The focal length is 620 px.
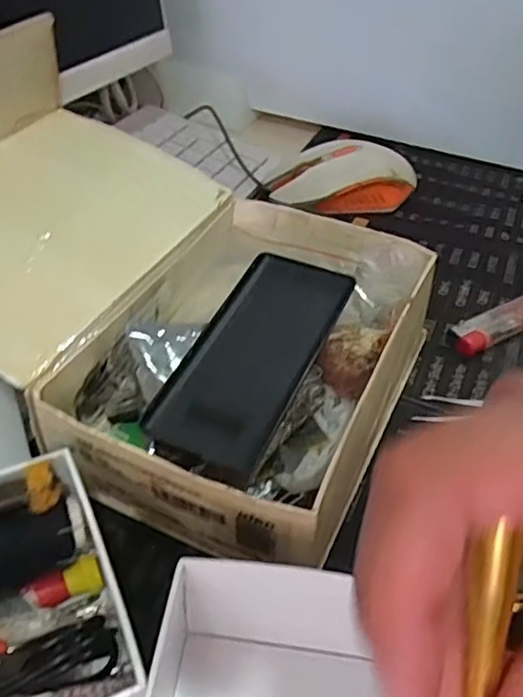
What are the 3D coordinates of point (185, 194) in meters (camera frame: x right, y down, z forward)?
(-0.043, -0.089, 0.357)

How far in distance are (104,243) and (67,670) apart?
0.198m

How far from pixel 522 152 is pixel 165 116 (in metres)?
0.348

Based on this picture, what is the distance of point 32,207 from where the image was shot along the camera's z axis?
0.320 metres

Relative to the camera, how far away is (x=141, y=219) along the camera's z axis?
1.089ft

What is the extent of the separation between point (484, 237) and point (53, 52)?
1.035 ft

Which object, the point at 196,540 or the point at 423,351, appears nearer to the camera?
the point at 196,540

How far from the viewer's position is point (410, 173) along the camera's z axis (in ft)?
1.630

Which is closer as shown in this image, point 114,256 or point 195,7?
point 114,256

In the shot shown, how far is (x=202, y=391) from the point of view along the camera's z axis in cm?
27.9

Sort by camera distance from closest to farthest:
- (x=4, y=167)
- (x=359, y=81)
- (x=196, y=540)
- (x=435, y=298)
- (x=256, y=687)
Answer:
(x=256, y=687) → (x=196, y=540) → (x=4, y=167) → (x=435, y=298) → (x=359, y=81)

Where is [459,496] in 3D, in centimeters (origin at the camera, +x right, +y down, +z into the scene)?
(3.4, 2.5, 10.6)

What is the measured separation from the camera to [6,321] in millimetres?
271

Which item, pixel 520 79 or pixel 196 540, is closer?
pixel 196 540

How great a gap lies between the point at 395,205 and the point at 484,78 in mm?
143

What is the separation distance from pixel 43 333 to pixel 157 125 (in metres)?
0.300

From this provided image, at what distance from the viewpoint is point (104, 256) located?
12.32 inches

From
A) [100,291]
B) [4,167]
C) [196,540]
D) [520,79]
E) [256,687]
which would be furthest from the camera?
[520,79]

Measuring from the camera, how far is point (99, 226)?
1.057 ft

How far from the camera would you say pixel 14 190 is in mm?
325

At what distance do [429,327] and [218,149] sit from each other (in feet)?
0.770

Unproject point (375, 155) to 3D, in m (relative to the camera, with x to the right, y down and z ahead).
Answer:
(0.087, -0.148, 0.480)

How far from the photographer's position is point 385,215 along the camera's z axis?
18.99 inches
